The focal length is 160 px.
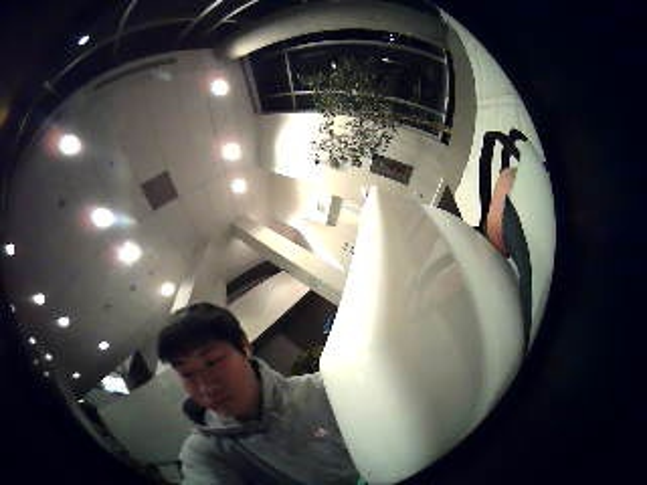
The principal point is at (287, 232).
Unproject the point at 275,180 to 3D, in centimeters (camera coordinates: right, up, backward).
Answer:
(-28.7, 132.9, -395.3)

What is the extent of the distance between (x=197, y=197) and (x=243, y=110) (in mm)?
2085

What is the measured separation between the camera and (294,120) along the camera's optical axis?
2.57 metres

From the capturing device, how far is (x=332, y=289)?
2556 millimetres

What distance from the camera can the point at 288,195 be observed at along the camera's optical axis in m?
3.92

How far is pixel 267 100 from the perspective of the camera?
9.332 feet

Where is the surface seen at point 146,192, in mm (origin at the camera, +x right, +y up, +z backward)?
(-2462, 683, -2098)

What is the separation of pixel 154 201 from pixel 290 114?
3.00m

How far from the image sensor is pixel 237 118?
2.70 m

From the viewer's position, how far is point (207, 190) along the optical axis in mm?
3010

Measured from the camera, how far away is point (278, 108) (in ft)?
9.33

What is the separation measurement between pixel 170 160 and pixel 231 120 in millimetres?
1431

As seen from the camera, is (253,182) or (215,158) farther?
(253,182)

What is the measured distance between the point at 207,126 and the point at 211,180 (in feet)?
3.61

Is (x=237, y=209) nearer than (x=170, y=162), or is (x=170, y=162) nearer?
(x=170, y=162)

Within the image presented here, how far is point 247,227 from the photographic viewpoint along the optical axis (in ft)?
12.19

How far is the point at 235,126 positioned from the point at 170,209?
2125mm

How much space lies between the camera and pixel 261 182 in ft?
13.32

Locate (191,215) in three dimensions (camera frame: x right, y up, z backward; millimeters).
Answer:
(-2020, 351, -2968)

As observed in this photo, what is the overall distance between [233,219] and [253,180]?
1.11m

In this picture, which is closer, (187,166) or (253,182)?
(187,166)
